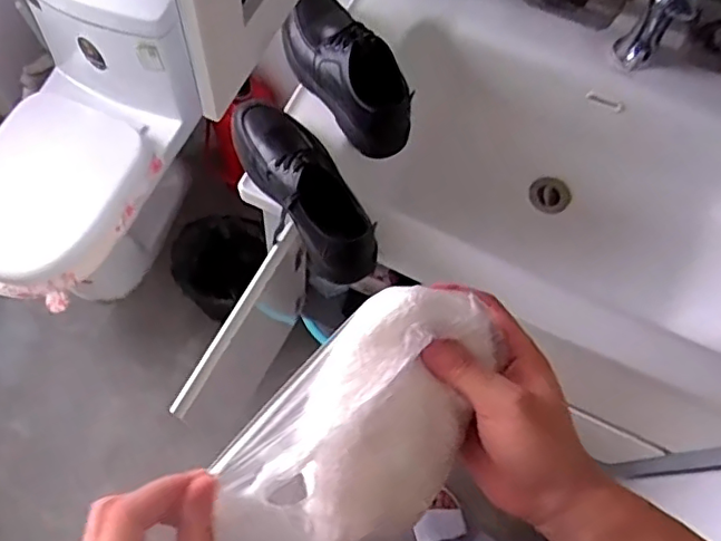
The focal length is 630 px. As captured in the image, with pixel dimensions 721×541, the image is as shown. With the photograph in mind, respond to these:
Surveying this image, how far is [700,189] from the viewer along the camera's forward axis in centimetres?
103.0

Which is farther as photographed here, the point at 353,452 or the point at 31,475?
the point at 31,475

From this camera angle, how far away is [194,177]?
5.268 feet

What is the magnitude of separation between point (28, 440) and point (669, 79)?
146.4cm

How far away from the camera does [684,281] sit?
43.26 inches

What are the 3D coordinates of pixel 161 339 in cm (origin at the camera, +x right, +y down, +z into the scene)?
(-50.8, 17.5, 152.3)

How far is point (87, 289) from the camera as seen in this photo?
1.525 metres

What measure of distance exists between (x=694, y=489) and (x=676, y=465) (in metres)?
0.048

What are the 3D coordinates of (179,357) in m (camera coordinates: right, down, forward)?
(-0.453, 0.217, 1.501)

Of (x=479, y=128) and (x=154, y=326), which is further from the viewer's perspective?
(x=154, y=326)

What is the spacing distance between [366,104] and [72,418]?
40.71 inches

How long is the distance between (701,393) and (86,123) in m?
1.224

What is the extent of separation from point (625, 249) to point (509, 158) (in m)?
0.242

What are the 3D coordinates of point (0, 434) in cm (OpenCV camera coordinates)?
(-87.6, 39.8, 139.6)

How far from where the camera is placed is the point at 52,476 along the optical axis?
1370 mm

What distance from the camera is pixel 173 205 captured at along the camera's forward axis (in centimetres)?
160.7

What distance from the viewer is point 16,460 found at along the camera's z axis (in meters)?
1.383

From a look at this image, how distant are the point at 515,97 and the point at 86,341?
3.598 ft

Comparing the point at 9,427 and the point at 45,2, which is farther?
the point at 9,427

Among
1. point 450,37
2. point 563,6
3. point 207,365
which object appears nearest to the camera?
point 207,365

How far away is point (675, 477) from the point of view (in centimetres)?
107.3

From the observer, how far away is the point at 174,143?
1344 millimetres

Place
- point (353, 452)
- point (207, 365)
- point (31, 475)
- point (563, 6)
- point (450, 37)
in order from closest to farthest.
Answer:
1. point (353, 452)
2. point (207, 365)
3. point (563, 6)
4. point (450, 37)
5. point (31, 475)
